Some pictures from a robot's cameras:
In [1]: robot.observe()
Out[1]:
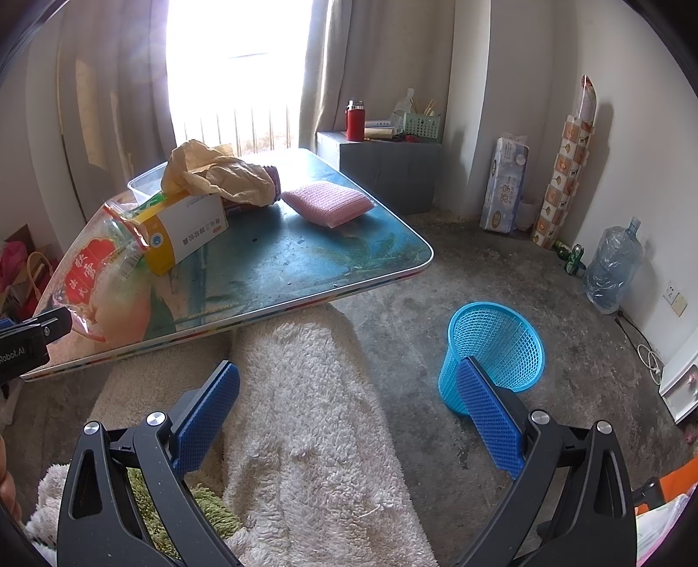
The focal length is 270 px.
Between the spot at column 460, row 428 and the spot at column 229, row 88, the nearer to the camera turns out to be the spot at column 460, row 428.
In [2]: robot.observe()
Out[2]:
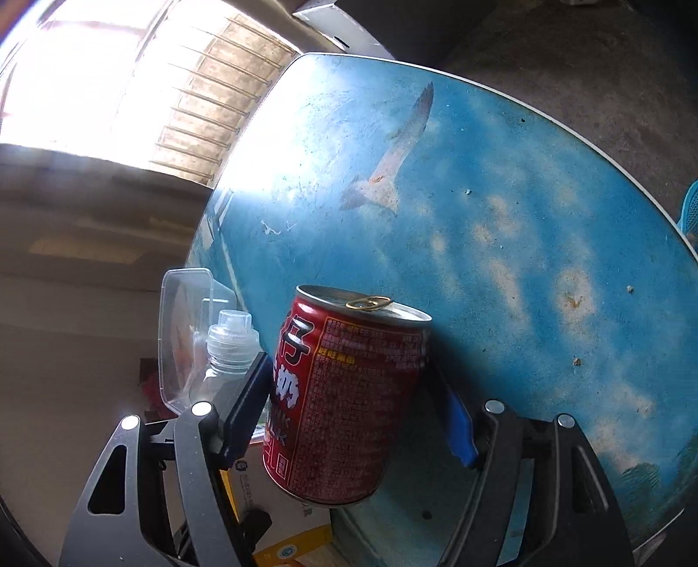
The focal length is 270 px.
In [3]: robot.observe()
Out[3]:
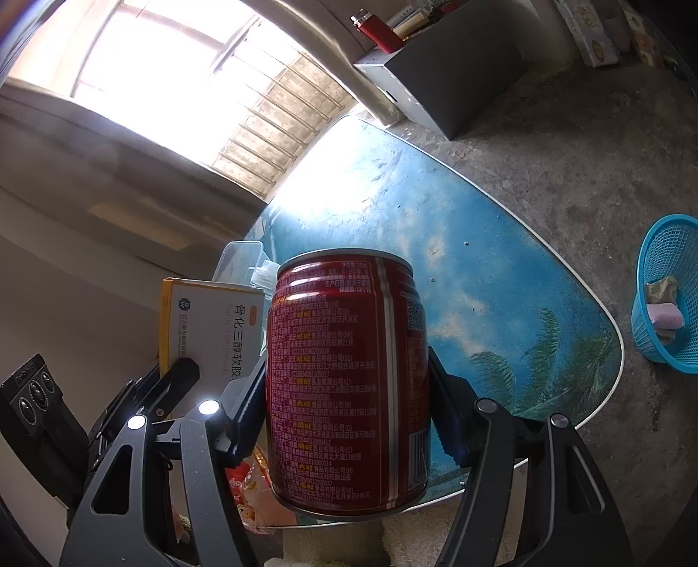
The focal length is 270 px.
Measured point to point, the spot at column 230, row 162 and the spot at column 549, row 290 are 242 cm apart.
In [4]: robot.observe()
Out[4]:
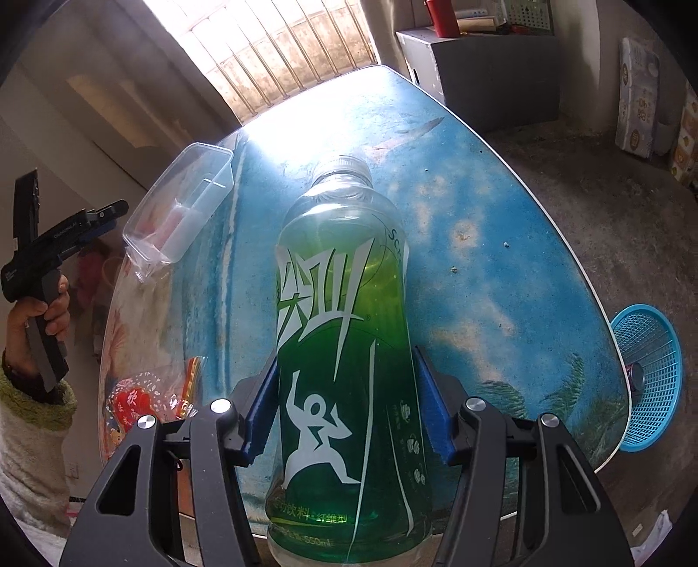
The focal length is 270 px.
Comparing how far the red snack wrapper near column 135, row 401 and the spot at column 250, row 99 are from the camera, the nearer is the red snack wrapper near column 135, row 401.
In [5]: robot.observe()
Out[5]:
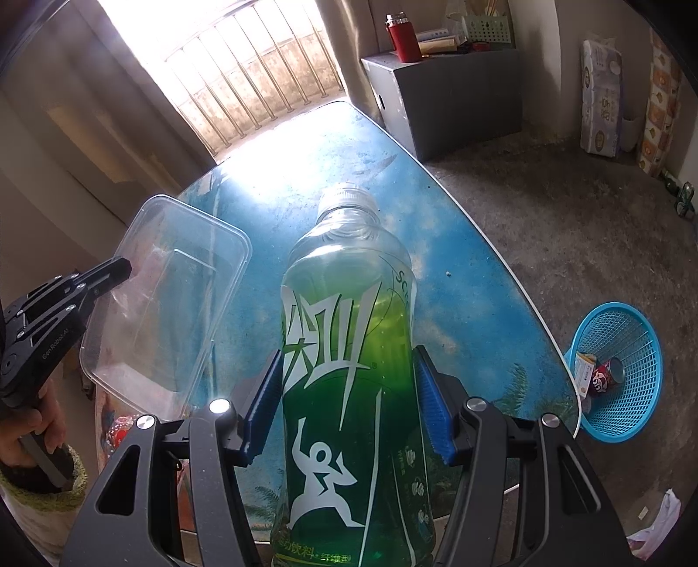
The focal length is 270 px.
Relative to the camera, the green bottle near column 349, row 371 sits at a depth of 9 cm.
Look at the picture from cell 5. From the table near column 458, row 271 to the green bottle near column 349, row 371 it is 13 cm.
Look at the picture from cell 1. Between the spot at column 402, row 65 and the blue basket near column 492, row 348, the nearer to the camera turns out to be the blue basket near column 492, row 348.
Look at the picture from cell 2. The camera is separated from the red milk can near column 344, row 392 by 8 cm.
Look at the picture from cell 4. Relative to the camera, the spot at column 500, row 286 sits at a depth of 14 cm.
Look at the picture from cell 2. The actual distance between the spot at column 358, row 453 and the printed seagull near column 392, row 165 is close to 16 cm.
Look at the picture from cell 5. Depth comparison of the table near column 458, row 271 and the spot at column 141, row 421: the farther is the table near column 458, row 271.
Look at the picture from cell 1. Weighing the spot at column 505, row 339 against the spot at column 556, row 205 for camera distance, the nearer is the spot at column 505, row 339.
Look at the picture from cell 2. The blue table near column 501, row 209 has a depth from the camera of 11 cm.
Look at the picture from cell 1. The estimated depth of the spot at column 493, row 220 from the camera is 127 cm.
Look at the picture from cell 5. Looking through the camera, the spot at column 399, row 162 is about 26 cm away.
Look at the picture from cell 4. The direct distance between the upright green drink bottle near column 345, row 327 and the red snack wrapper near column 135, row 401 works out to 21 cm.
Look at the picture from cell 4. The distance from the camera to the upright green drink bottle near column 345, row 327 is 10 cm.
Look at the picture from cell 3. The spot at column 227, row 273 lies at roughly 43 cm from the camera.
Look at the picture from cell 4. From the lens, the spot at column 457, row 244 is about 16 cm away.
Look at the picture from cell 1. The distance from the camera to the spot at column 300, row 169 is 52 cm.
